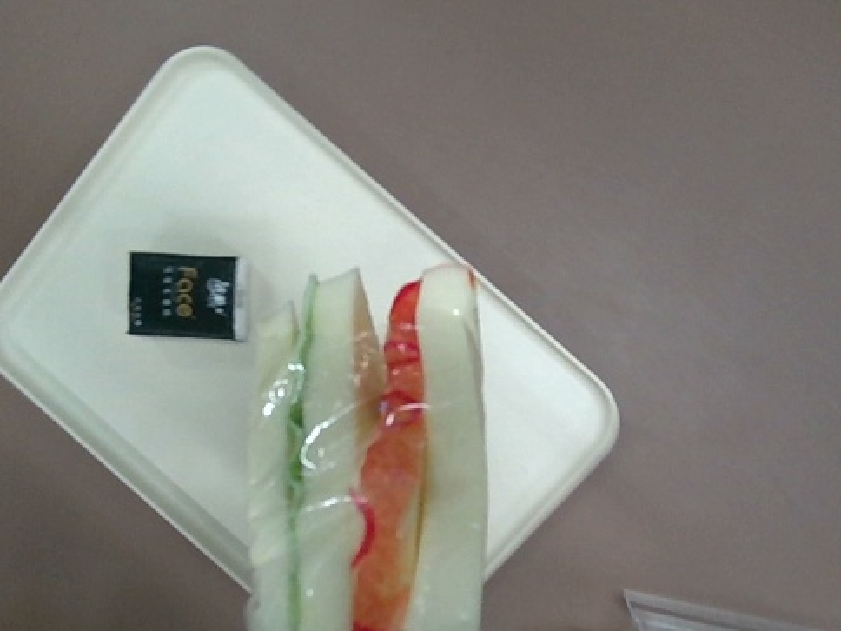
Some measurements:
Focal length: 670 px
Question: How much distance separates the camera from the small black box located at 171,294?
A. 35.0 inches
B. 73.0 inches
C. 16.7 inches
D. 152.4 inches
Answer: C

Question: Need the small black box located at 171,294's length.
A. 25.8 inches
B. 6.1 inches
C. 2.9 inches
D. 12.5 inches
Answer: C

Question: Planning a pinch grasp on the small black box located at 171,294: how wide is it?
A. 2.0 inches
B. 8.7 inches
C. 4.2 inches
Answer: A

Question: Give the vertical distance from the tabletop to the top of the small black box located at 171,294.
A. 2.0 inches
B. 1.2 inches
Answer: B

